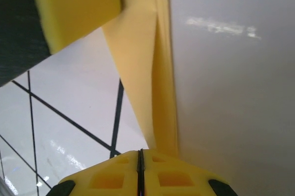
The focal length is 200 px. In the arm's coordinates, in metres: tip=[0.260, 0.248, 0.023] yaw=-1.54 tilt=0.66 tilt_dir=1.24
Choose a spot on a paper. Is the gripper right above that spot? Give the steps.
Paper: at (149, 76)
Spot straight below the gripper: (153, 149)
Gap right in the image ≈ -0.001 m
Gap up in the image ≈ 0.038 m
Image right, in the arm's axes = (cos(yaw), sin(yaw)) = (cos(-1.54), sin(-1.54)) = (0.031, -1.000)
Image up, in the arm's axes = (-sin(yaw), cos(yaw)) = (1.000, 0.031)
Move = gap right * image right + gap up * image up = -0.001 * (0.031, -1.000) + 0.038 * (1.000, 0.031) = (0.038, 0.002) m
Target = tip + move = (0.260, 0.248) + (0.038, 0.002) = (0.298, 0.250) m
Distance to move = sqrt(0.038^2 + 0.002^2) = 0.038 m
Lined up (within 0.02 m)? 0.038 >= 0.02, so no
